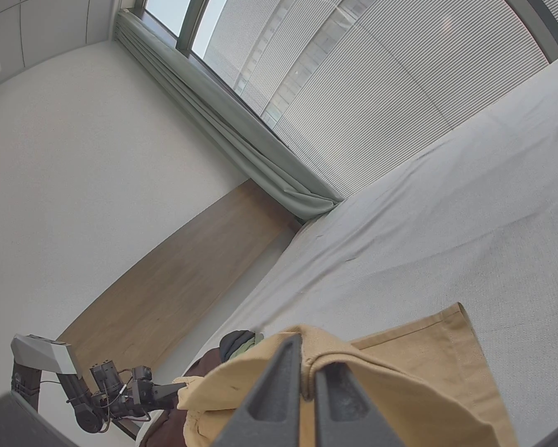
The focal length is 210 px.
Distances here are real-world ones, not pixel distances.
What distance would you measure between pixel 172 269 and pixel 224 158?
780mm

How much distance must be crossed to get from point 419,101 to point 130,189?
1.470 meters

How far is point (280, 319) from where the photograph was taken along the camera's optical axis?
0.527 m

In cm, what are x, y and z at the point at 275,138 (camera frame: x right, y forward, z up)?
(-2.7, 115.8, 47.2)

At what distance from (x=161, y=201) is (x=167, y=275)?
406 mm

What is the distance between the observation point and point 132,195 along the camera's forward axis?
1.033m

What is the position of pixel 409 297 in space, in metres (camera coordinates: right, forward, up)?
(0.179, 0.255, -0.104)

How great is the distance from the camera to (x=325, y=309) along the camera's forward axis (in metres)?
0.409

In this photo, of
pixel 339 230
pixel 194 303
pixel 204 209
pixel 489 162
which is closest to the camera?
pixel 489 162

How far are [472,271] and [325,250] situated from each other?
50.2 cm

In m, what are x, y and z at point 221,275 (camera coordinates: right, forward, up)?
(-0.290, 1.057, -0.256)

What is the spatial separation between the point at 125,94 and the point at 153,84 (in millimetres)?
234

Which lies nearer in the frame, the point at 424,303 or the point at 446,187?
the point at 424,303

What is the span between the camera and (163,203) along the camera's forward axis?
1098 mm

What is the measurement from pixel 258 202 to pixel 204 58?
112.7cm

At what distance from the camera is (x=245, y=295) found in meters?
1.070

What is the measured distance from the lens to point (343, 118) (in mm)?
998

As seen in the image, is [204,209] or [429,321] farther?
[204,209]

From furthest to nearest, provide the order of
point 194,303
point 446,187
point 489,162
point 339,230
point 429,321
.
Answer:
point 194,303 → point 339,230 → point 446,187 → point 489,162 → point 429,321

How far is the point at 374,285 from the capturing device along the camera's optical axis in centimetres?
34.5

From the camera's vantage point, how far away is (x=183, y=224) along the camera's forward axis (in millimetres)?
1104

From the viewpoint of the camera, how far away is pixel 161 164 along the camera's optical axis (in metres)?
1.172

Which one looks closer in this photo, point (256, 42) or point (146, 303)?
point (146, 303)
